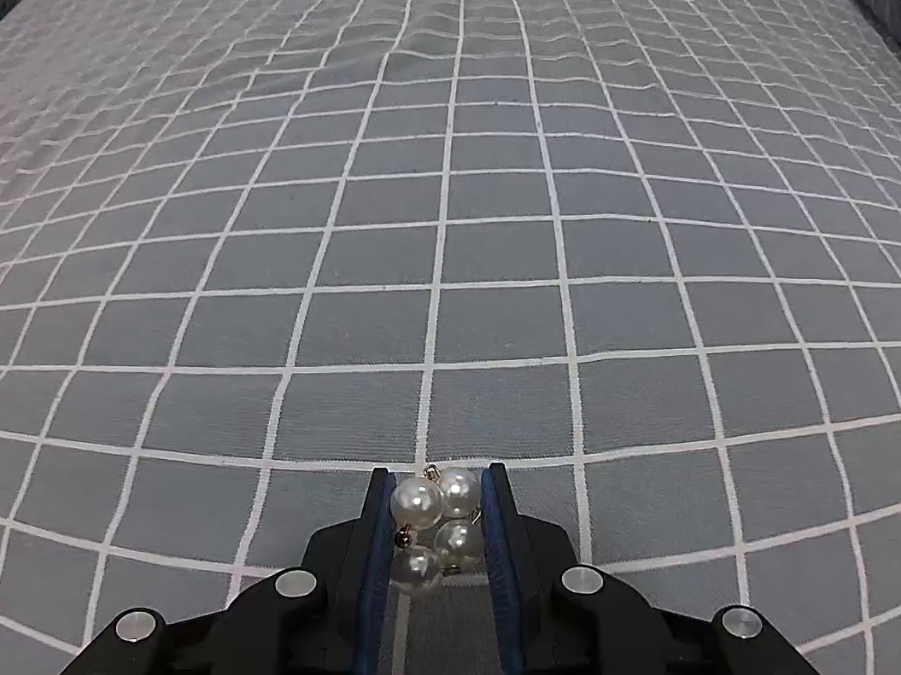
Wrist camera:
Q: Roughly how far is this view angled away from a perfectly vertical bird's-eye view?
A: About 38°.
